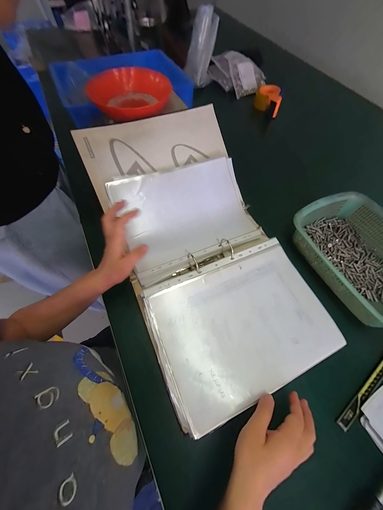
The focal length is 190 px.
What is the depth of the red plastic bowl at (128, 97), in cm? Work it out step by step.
Edge pixels: (88, 98), (172, 86)
Actual span ≈ 22.5 cm
Apparent span = √((172 - 88)² + (98 - 86)²) = 85 px
Depth = focal length · actual span / apparent span = 190 · 22.5 / 85 = 50.3 cm
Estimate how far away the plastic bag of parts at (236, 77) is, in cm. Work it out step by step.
Edge pixels: (211, 57), (256, 90)
Actual span ≈ 23.5 cm
Apparent span = √((256 - 211)² + (90 - 57)²) = 56 px
Depth = focal length · actual span / apparent span = 190 · 23.5 / 56 = 79.7 cm
